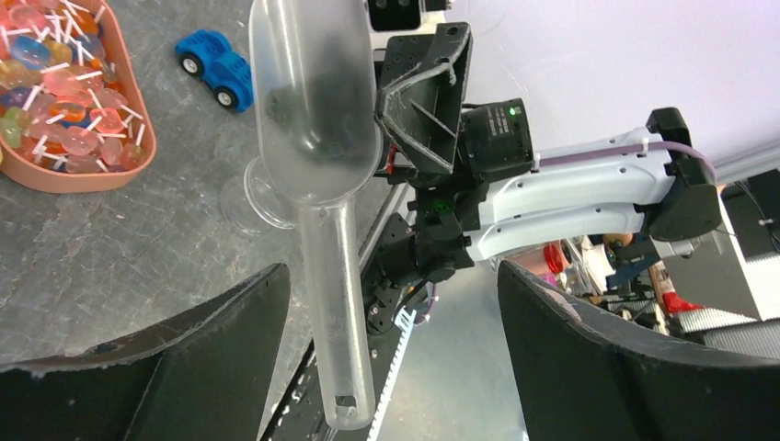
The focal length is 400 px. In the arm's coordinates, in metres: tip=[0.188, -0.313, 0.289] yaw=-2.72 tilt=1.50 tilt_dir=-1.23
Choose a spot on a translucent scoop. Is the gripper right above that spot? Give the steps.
Translucent scoop: pixel (313, 64)
Going straight down, the gripper lands at: (314, 304)
Gap right in the picture ~ -0.042 m
Gap up in the picture ~ 0.090 m
Picture right, in the arm's axes = (cos(yaw), sin(yaw)) = (cos(-2.72), sin(-2.72)) = (-0.912, -0.409)
Picture up, in the arm's axes = (-sin(yaw), cos(yaw)) = (0.409, -0.912)
Move = gap right * picture right + gap up * picture up = -0.042 * (-0.912, -0.409) + 0.090 * (0.409, -0.912) = (0.075, -0.065) m
Goal = tip + move = (0.188, -0.313) + (0.075, -0.065) = (0.263, -0.378) m
Distance to move = sqrt(0.075**2 + (-0.065)**2) = 0.099 m
Lined up (within 0.02 m)? 0.099 >= 0.02, so no
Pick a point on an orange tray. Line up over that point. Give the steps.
Orange tray: pixel (39, 178)
Going straight down, the gripper lands at: (314, 304)
Gap right in the picture ~ -0.115 m
Gap up in the picture ~ 0.118 m
Picture right, in the arm's axes = (cos(yaw), sin(yaw)) = (cos(-2.72), sin(-2.72)) = (-0.912, -0.409)
Picture up, in the arm's axes = (-sin(yaw), cos(yaw)) = (0.409, -0.912)
Move = gap right * picture right + gap up * picture up = -0.115 * (-0.912, -0.409) + 0.118 * (0.409, -0.912) = (0.153, -0.061) m
Goal = tip + move = (0.188, -0.313) + (0.153, -0.061) = (0.341, -0.374) m
Distance to move = sqrt(0.153**2 + (-0.061)**2) = 0.165 m
Lined up before moving (within 0.02 m)? 0.165 >= 0.02, so no
